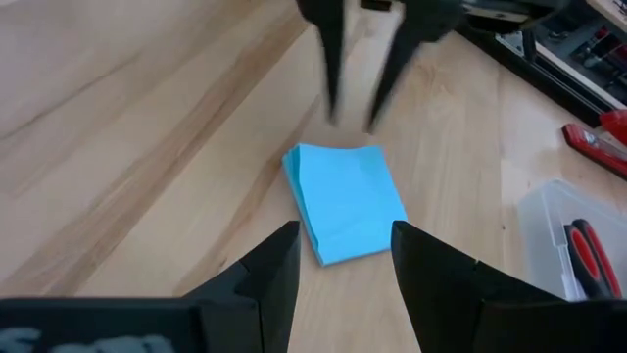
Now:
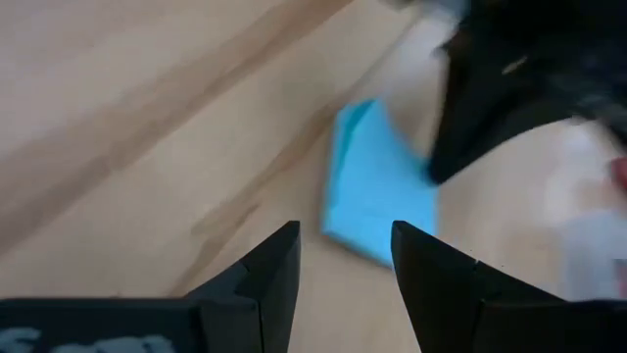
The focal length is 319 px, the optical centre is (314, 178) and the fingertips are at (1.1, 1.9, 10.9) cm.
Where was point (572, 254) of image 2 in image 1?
[532, 231]
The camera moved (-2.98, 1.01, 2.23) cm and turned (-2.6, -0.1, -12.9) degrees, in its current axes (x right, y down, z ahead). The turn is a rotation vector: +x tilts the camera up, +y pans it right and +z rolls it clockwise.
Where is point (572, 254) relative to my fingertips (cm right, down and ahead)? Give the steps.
Same point in image 1: (532, 231)
Lens distortion: small
Without the rotation = (532, 231) rotated by (2.6, 0.1, 12.9) degrees = (515, 263)
Disparity in x = 515 - 572 = -57 px
Pixels from centre = 515 - 314 = 201 px
Depth = (focal length * move right - pixels from centre * move ahead) / disparity = (319 * (-2.98) - 201 * 2.23) / (-57) = (-950.62 - 448.23) / (-57) = -1398.85 / (-57) = 24.5 cm
Right of the camera ≈ 20.1 cm
Down from the camera ≈ 5.9 cm
From the fingertips = (right, down, depth) - fingertips = (20.1, 5.9, 24.5) - (1.1, 1.9, 10.9) = (19.0, 4.0, 13.6) cm
Between the fingers? no
